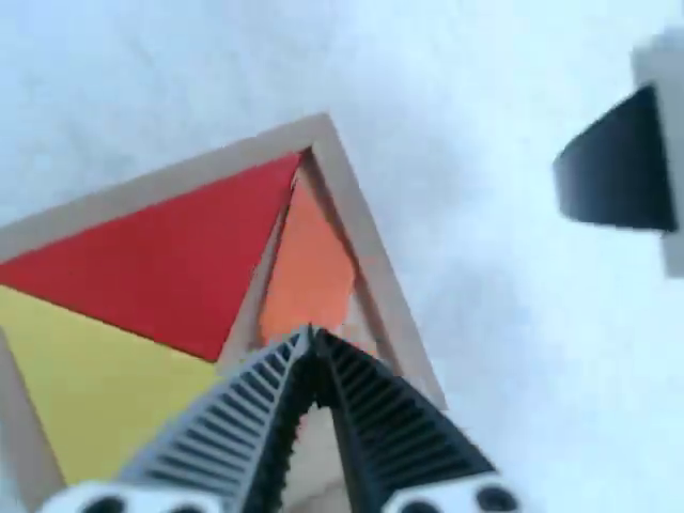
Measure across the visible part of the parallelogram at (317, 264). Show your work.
Actual size ~ 2.5 cm
Endpoints: (276, 254), (356, 275)
Size in pixels = sqrt((356 - 276)**2 + (275 - 254)**2) = 83 px
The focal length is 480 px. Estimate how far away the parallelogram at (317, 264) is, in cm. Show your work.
Distance from the camera = focal length * actual size / size in pixels = 480 * 2.5 / 83 = 14.5 cm
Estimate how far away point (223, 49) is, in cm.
15.2
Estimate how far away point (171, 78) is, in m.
0.148
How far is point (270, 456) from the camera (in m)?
0.087
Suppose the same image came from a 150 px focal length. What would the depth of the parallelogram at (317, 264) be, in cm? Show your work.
Distance from the camera = focal length * actual size / size in pixels = 150 * 2.5 / 83 = 4.5 cm
